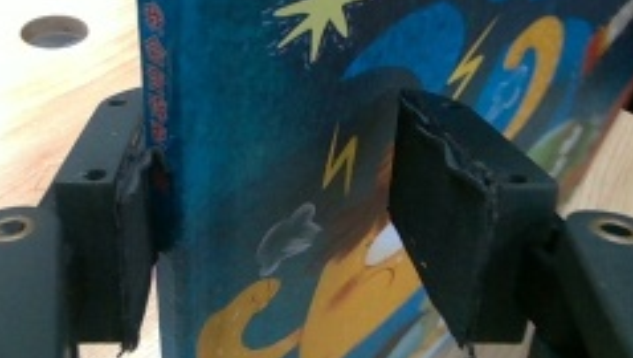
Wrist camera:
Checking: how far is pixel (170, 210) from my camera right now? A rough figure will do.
about 9 centimetres
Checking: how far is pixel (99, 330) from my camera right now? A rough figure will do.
about 8 centimetres
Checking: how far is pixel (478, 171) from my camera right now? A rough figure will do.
about 8 centimetres
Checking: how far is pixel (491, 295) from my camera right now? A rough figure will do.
about 8 centimetres
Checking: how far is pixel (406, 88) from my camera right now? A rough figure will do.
about 10 centimetres
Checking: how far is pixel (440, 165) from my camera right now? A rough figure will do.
about 9 centimetres
